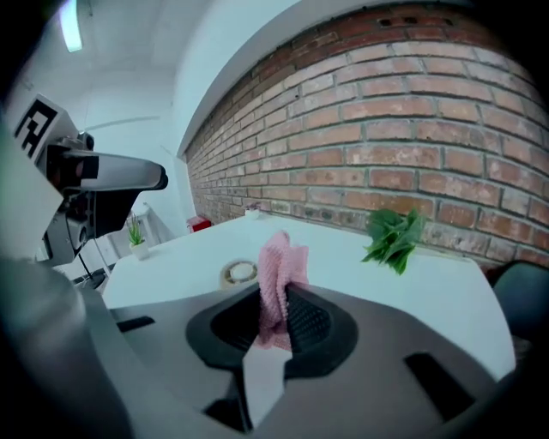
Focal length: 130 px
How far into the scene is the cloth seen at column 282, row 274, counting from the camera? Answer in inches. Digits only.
3.7
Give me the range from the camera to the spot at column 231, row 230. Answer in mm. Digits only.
432
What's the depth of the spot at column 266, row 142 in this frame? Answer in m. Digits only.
0.474
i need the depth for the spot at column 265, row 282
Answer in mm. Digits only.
91
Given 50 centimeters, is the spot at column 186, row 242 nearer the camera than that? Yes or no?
yes
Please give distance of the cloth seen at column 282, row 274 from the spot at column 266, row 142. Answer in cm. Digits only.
51.3
